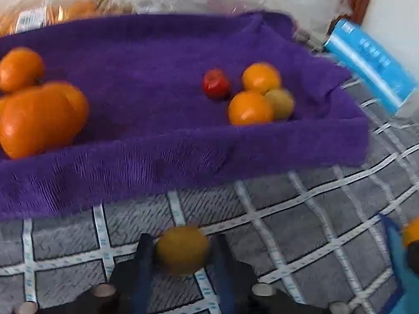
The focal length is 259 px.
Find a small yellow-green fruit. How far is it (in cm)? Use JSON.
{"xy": [182, 249], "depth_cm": 10.8}
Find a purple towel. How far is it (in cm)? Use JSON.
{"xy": [144, 173], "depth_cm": 13.0}
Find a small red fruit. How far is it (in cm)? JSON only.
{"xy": [214, 83], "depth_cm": 19.1}
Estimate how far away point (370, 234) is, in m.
0.14
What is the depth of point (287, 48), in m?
0.24
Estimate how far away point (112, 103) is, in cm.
18.5
